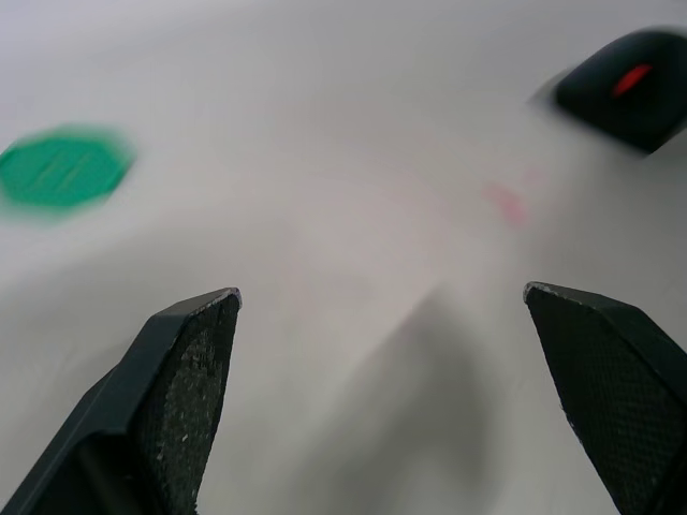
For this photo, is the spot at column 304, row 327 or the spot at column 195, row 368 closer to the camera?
The spot at column 195, row 368
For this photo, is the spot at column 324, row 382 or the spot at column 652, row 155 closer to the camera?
The spot at column 324, row 382
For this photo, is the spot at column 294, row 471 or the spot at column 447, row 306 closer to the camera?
The spot at column 294, row 471
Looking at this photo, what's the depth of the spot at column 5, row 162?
18 centimeters
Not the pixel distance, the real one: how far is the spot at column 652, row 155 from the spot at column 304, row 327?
20 centimeters
